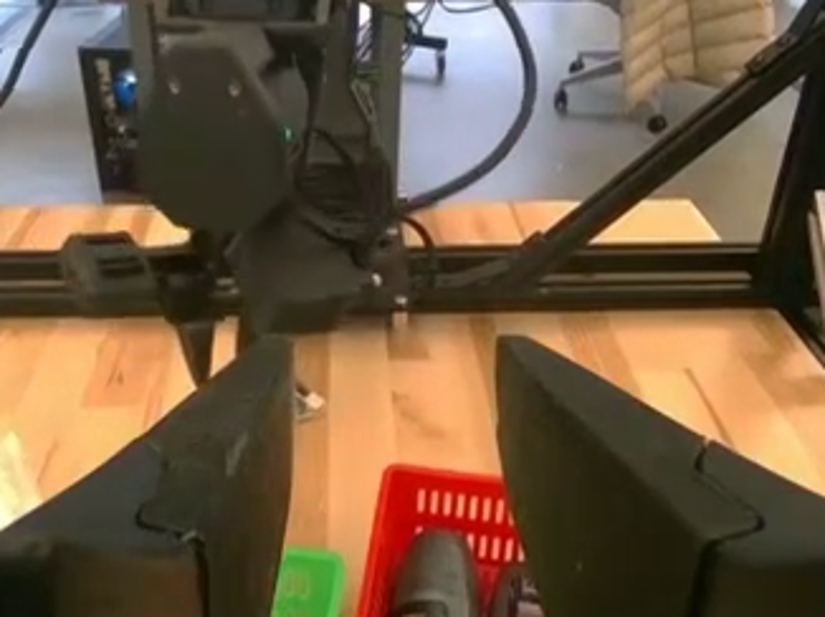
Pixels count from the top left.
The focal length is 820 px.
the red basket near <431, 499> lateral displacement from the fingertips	43mm right
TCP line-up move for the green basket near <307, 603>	22mm left, then 244mm down
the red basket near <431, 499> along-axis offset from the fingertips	272mm
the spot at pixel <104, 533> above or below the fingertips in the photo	below
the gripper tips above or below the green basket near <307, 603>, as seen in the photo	above
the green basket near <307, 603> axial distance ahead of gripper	207mm
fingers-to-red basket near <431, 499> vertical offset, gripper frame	236mm down
